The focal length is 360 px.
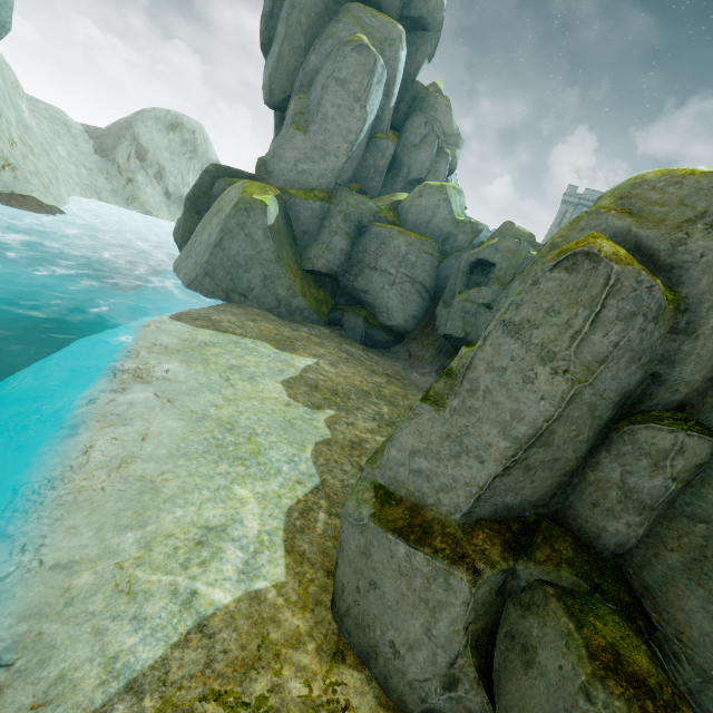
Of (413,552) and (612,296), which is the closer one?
(612,296)

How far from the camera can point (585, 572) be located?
3281 millimetres

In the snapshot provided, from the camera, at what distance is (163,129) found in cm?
4581

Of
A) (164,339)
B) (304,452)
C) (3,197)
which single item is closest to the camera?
(304,452)

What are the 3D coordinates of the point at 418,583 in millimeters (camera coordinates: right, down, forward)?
(610, 2238, 3520)

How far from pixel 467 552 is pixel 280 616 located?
2.24 meters

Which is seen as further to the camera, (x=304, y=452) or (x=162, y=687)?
(x=304, y=452)

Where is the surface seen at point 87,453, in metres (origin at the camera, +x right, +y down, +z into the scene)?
(-4.27, 1.55, 5.65)

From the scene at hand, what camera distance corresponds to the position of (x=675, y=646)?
9.94 ft

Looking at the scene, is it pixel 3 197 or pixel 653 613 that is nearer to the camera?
pixel 653 613

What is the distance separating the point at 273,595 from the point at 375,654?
1312 millimetres

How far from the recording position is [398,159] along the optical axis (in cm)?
2366

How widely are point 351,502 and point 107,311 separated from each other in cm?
2105

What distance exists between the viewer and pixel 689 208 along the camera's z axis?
3.27m

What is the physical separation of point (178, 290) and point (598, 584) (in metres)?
18.7

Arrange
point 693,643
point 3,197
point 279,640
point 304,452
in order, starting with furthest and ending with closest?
point 3,197
point 304,452
point 279,640
point 693,643

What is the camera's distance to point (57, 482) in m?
5.09

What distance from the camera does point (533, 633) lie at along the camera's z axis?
307 cm

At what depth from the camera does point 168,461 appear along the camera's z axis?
229 inches

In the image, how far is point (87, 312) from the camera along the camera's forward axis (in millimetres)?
19672

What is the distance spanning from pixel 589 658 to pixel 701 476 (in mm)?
1863

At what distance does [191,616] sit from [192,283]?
15897 millimetres

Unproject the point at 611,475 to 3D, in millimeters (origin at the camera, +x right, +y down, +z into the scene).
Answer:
(2432, 1134, 3406)
